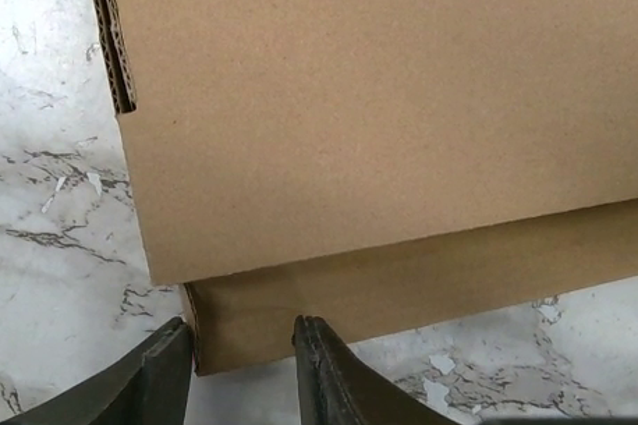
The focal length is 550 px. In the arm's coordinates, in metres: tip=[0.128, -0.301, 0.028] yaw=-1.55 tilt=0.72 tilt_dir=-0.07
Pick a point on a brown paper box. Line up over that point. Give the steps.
Brown paper box: at (390, 92)
Spot straight below the gripper: (241, 319)
Error right in the picture ≈ 0.034 m
Error up in the picture ≈ 0.060 m
Picture right, in the arm's axes = (cos(yaw), sin(yaw)) = (cos(-1.55), sin(-1.55)) = (0.021, -1.000)
Picture up, in the arm's axes = (-sin(yaw), cos(yaw)) = (1.000, 0.021)
Move = error right × picture right + error up × picture up = 0.034 × (0.021, -1.000) + 0.060 × (1.000, 0.021) = (0.061, -0.033) m
Goal = tip + move = (0.128, -0.301) + (0.061, -0.033) = (0.189, -0.334) m
Length of the move = √(0.061² + (-0.033)²) = 0.069 m
Lined up to begin with (within 0.02 m)? 0.069 ≥ 0.02, so no
